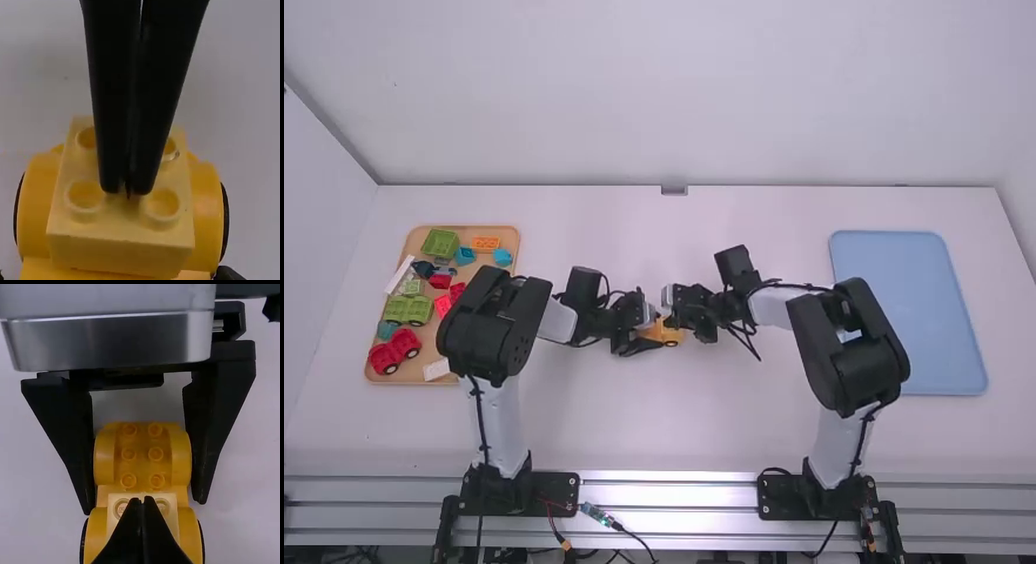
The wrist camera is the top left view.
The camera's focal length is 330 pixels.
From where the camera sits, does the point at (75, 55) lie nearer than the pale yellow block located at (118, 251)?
no

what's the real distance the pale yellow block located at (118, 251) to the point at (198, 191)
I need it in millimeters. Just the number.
31

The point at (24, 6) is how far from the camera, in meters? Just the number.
0.205

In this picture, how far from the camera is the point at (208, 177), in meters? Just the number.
0.096

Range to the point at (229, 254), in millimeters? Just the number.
114

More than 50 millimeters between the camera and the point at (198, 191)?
yes

